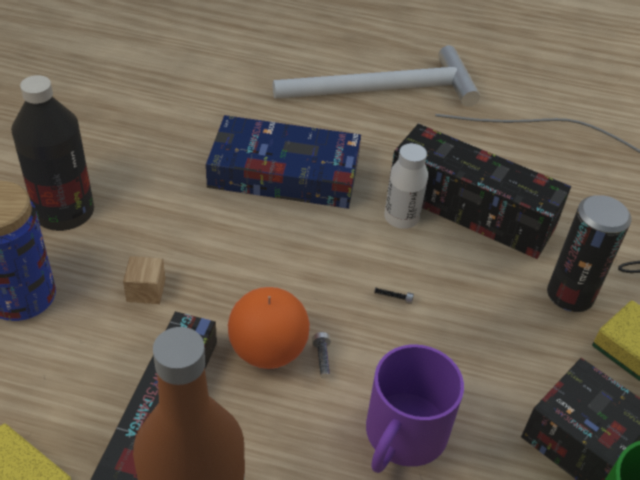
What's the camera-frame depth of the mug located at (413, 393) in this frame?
~83.8 cm

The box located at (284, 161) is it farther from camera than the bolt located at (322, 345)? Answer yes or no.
yes

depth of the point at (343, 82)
~115.9 cm

